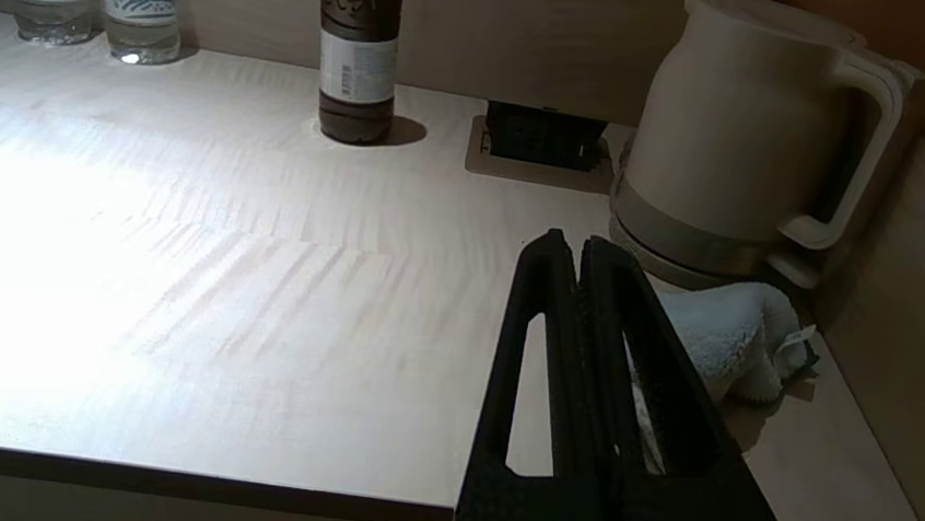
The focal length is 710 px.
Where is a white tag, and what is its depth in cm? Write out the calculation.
Pixel: (355, 64)
Endpoints: (321, 65), (394, 70)
Size in pixels = sqrt((394 - 321)^2 + (70 - 65)^2) = 73 px
True size: about 5.9 cm
Distance from the camera = focal length * true size / size in pixels = 710 * 5.9 / 73 = 57.4 cm
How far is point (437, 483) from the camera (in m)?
0.341
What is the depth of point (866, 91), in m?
0.425
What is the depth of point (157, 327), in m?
0.391
